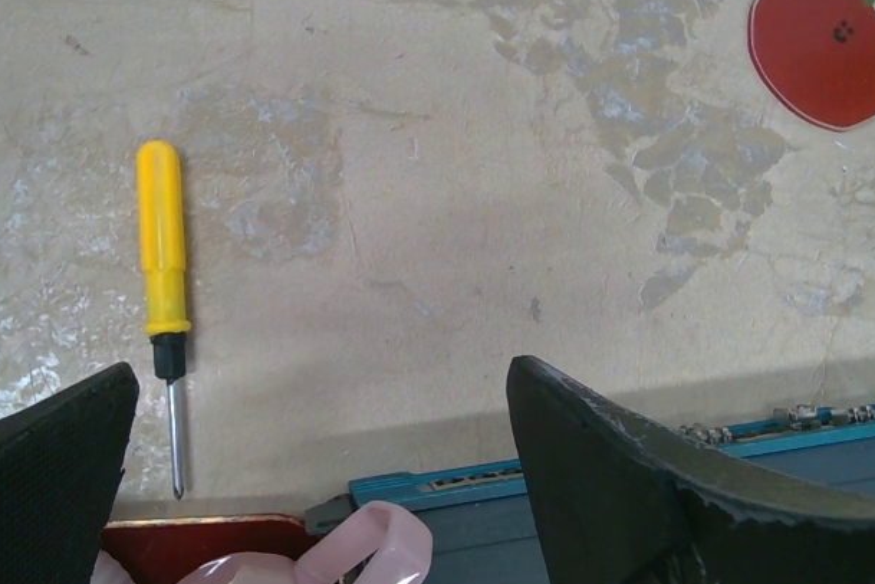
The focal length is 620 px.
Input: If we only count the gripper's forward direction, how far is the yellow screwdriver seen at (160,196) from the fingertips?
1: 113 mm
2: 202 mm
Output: 1
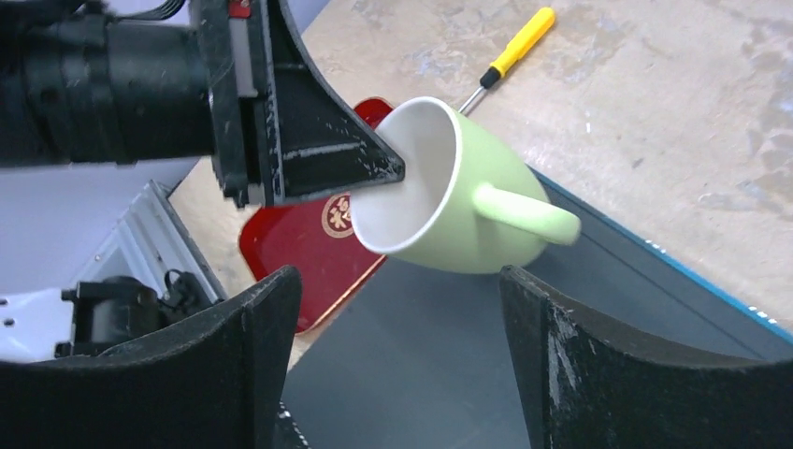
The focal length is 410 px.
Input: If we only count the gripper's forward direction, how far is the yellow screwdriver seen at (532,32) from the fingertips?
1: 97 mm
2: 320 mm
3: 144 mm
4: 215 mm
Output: 2
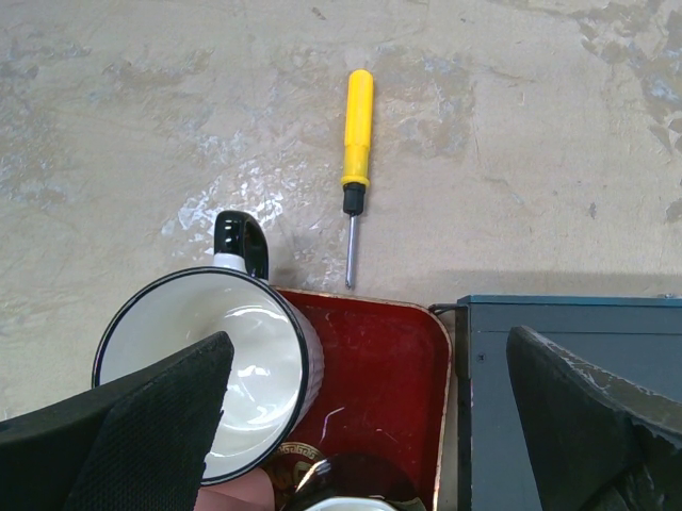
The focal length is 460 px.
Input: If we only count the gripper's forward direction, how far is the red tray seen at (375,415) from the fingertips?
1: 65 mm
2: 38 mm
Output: 2
